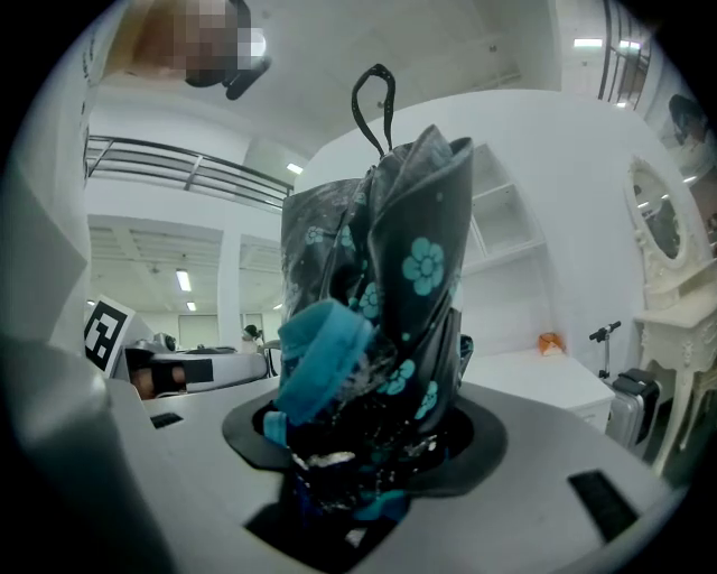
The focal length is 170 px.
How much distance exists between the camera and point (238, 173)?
7.083 ft

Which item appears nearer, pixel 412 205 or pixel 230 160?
pixel 412 205

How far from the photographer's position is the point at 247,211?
192.6cm

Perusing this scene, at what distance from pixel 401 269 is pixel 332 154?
268.5 cm

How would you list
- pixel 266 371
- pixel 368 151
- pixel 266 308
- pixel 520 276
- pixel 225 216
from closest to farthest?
pixel 266 371, pixel 520 276, pixel 368 151, pixel 225 216, pixel 266 308

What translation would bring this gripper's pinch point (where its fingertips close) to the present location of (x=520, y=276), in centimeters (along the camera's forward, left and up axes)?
(66.2, -91.4, 12.4)

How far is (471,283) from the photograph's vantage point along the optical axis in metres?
0.962

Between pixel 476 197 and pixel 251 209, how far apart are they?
8.444ft

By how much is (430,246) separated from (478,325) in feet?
3.693

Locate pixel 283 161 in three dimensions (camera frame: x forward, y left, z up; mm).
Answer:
(2649, 1551, 2465)

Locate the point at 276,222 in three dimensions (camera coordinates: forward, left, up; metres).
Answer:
(2.178, 1.260, 0.952)

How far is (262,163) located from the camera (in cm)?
252.1

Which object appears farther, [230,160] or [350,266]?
[230,160]

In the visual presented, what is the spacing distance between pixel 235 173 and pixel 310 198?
3.534 meters

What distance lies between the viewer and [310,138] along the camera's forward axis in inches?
95.83

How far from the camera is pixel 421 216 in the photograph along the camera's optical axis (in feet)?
0.197

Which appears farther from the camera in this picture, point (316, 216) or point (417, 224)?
point (316, 216)

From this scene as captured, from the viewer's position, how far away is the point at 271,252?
2.544 meters

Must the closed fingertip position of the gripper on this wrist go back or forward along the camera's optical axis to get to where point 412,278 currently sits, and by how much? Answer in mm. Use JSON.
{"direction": "back", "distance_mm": 45}

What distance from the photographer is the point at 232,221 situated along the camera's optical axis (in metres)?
1.777

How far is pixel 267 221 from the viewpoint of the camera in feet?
6.870

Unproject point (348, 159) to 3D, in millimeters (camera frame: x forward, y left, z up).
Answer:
(1673, 171, 1494)

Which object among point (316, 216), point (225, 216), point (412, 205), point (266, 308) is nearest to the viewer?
point (412, 205)

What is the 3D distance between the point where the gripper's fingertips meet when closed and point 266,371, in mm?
105

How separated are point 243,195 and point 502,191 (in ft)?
10.284

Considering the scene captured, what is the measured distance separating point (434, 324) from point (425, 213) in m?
0.043

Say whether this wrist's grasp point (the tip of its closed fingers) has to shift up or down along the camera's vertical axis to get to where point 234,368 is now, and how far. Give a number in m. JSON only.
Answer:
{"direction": "down", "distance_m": 0.021}
